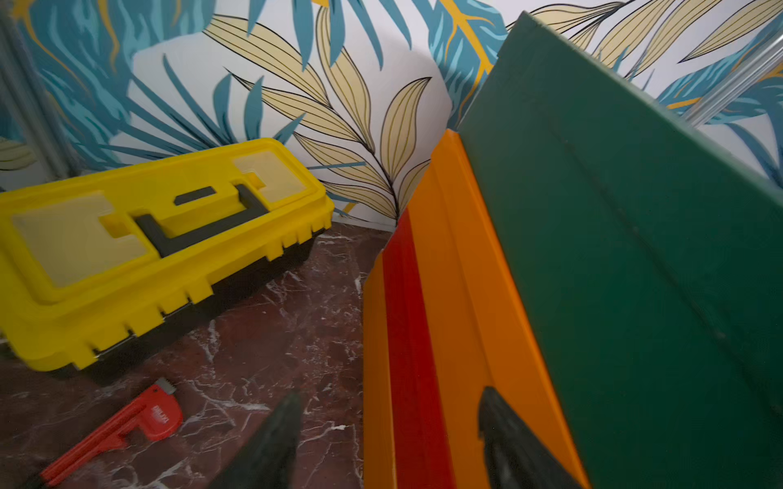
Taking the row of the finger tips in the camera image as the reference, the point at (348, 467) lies below it.
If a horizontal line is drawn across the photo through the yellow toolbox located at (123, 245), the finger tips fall below it.
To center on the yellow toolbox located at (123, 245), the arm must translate left.
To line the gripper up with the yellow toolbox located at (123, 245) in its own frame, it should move 272 millimetres left and 39 millimetres down.
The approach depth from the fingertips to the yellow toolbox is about 185 millimetres.
